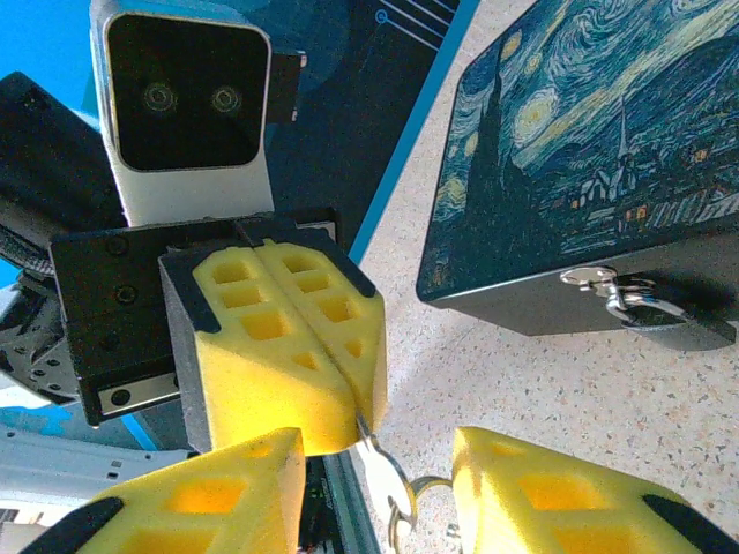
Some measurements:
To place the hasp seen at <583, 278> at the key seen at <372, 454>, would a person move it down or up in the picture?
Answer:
down
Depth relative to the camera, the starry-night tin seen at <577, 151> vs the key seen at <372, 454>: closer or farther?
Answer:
farther
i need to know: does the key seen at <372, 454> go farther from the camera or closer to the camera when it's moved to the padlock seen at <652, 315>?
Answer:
farther
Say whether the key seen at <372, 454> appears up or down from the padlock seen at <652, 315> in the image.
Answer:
down
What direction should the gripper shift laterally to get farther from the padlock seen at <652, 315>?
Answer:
left
